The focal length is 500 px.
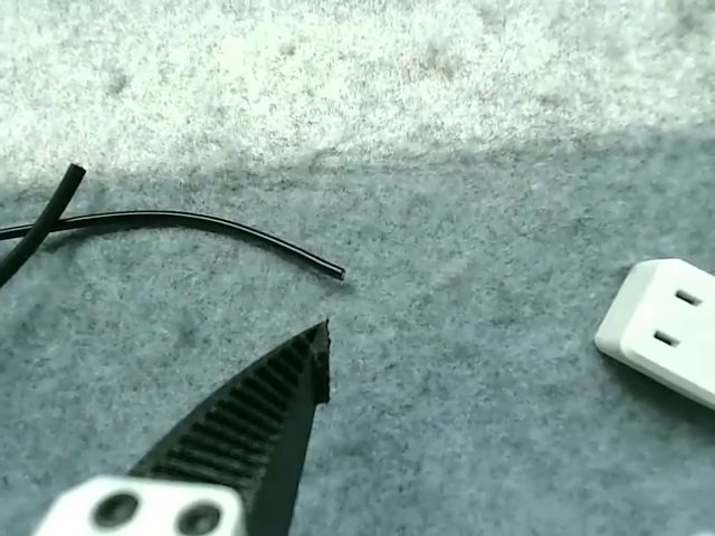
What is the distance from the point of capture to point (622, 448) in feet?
0.474

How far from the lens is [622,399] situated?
5.74 inches

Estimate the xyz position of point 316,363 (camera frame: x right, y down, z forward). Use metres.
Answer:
(-0.010, 0.022, 0.119)

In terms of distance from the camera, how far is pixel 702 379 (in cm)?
12.7

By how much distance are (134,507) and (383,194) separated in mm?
110

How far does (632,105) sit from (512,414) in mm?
99

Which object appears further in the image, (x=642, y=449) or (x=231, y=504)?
(x=642, y=449)

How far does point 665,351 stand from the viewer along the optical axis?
0.128 metres

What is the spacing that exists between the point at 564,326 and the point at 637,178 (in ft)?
0.161

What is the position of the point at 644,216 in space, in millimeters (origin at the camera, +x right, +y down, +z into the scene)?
(84, -16, 149)

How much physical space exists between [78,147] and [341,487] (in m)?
0.140

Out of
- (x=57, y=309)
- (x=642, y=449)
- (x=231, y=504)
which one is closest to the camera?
(x=231, y=504)

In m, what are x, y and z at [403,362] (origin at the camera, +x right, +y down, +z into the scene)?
(0.014, 0.028, 0.152)

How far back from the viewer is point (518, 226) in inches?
5.98

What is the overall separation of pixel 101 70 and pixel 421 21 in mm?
109

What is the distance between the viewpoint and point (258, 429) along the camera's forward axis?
95mm

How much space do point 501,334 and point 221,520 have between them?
101 millimetres

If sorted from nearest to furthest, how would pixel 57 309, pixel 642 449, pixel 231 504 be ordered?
pixel 231 504 → pixel 642 449 → pixel 57 309

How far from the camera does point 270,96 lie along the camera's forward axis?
0.540 ft

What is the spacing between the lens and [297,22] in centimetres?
16.6

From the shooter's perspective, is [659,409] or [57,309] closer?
[659,409]

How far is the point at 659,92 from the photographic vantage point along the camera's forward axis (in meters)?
0.151
